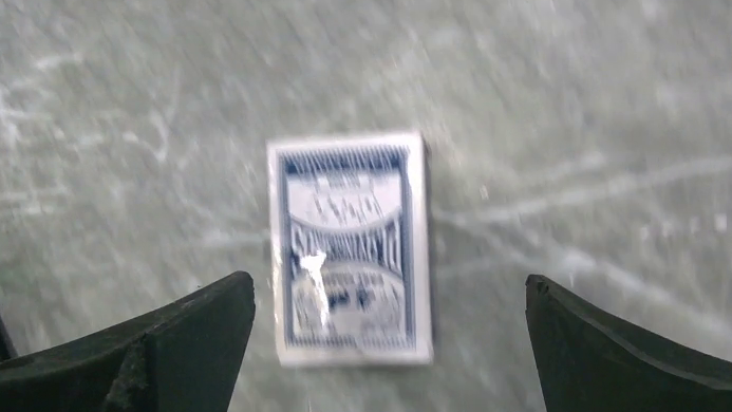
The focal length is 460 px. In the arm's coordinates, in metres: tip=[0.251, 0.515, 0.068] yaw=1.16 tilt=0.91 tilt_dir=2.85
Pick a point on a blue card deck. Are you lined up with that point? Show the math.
Blue card deck: at (349, 208)
Going straight down, the gripper lands at: (405, 276)
Error right in the image ≈ -0.024 m
Error up in the image ≈ 0.027 m
Image right, in the arm's axes = (cos(yaw), sin(yaw)) = (cos(1.16), sin(1.16)) = (0.399, 0.917)
Image up, in the arm's axes = (-sin(yaw), cos(yaw)) = (-0.917, 0.399)
Move = error right · image right + error up · image up = -0.024 · (0.399, 0.917) + 0.027 · (-0.917, 0.399) = (-0.034, -0.011) m
Target = tip + move = (0.251, 0.515) + (-0.034, -0.011) = (0.217, 0.504) m
Distance to move = √((-0.034)² + (-0.011)²) = 0.036 m
Lined up (within 0.02 m)? 0.036 ≥ 0.02, so no
